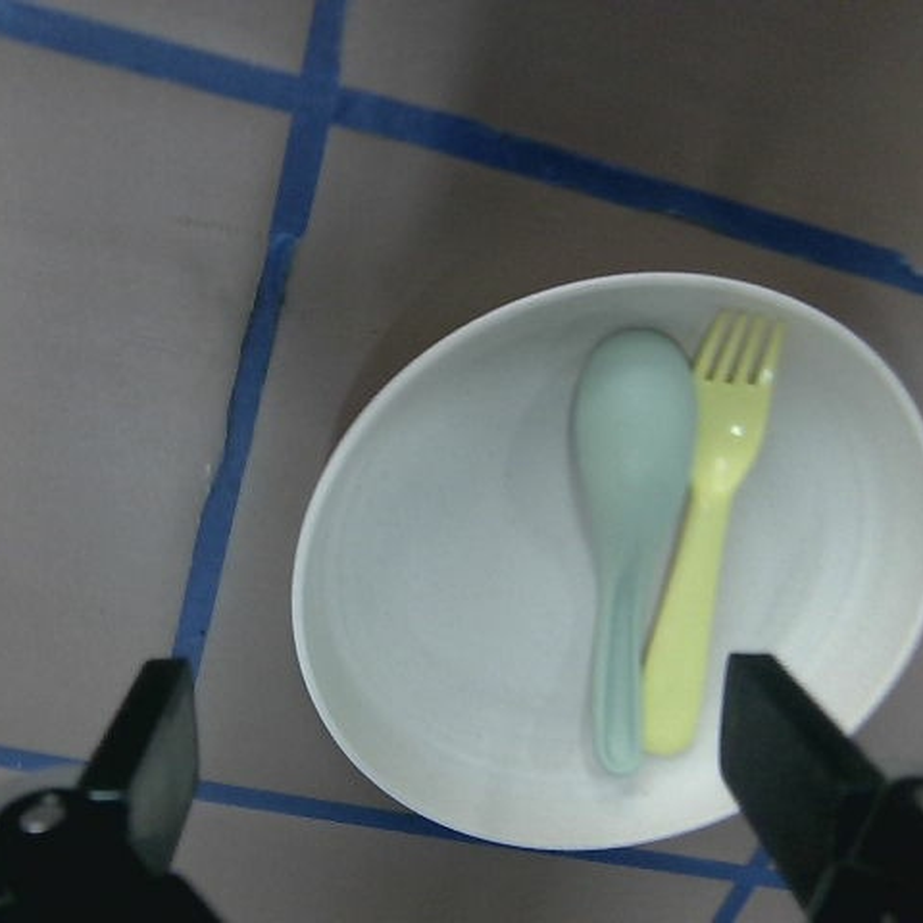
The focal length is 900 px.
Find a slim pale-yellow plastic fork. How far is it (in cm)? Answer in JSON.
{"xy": [737, 356], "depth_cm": 25.4}
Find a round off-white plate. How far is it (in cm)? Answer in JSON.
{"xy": [443, 587], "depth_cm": 28.9}
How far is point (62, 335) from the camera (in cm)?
25.3
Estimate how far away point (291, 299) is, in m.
0.253
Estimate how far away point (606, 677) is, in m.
0.299
